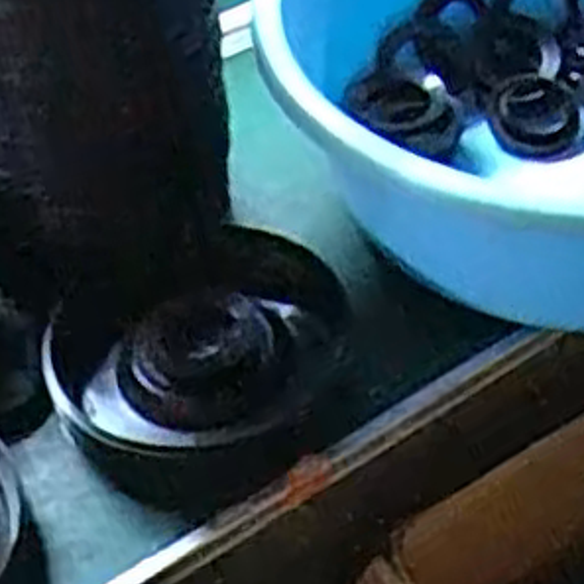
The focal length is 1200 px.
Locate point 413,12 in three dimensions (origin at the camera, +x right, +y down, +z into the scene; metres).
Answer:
(0.084, -0.190, 0.823)

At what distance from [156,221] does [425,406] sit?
0.21m

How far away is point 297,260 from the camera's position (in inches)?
26.97

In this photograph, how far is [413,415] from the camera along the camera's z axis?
2.138 feet

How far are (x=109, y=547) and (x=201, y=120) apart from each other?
25.9 cm

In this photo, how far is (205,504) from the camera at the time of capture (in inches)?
24.71

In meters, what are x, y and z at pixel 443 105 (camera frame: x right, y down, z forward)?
(0.098, -0.120, 0.775)

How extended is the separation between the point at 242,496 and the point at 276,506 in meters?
0.02

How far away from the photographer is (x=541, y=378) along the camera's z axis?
0.72m

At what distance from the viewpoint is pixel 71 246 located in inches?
28.91

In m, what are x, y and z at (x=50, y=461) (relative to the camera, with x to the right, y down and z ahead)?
(-0.126, 0.089, 0.639)

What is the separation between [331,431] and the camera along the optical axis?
63.3 cm

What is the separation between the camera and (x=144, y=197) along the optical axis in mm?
739

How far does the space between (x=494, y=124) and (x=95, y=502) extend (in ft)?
1.18

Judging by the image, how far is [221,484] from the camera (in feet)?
2.07

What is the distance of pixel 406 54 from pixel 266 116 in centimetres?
15.8

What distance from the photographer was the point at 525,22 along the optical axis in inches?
33.20
